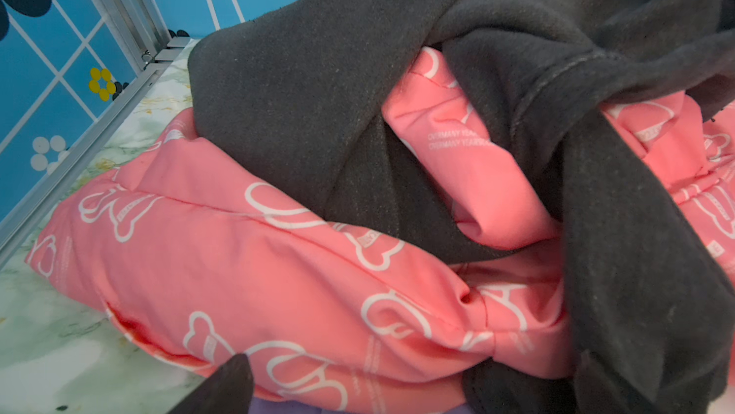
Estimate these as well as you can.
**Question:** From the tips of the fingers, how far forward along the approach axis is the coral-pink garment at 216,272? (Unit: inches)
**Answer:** 1.2

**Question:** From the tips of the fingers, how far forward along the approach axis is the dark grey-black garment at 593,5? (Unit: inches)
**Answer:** 2.8

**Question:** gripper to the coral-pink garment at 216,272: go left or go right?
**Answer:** left

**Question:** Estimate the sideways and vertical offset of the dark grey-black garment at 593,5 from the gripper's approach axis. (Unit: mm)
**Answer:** right: 67; up: 87

